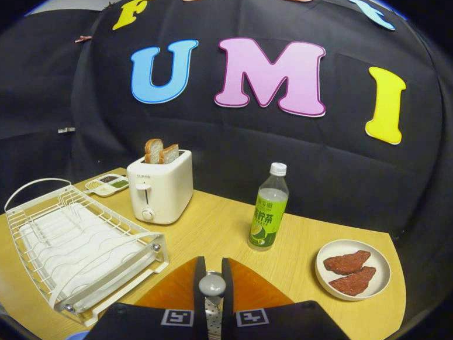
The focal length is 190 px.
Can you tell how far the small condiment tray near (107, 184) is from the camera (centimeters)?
64.0 cm

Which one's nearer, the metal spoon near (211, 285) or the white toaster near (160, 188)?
the metal spoon

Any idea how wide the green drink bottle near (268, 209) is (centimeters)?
6.1 cm

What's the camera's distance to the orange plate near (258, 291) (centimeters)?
8.9 cm

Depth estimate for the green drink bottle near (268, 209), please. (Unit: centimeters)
35.3 cm

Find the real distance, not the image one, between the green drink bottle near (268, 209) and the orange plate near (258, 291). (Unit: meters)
0.274 m

